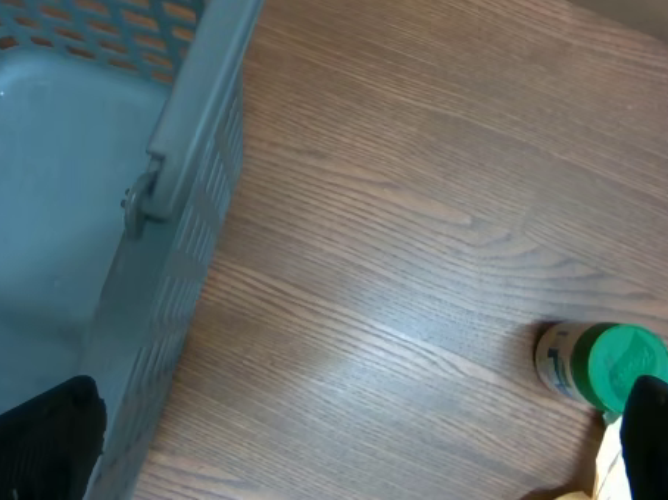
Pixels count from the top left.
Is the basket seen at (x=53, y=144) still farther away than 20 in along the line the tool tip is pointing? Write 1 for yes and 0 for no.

0

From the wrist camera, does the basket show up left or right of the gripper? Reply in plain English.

In this image, the basket sits on the gripper's left.

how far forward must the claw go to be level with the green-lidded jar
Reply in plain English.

The green-lidded jar lies ahead of the gripper tips, along the gripper axis, by 6.3 in.

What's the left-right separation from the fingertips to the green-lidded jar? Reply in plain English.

The TCP must translate sideways to align with the green-lidded jar, by 6.2 in to the right.

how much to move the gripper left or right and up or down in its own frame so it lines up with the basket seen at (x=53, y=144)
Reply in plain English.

The sideways and vertical offset from the gripper's axis to the basket seen at (x=53, y=144) is 9.8 in to the left and 1.5 in down.

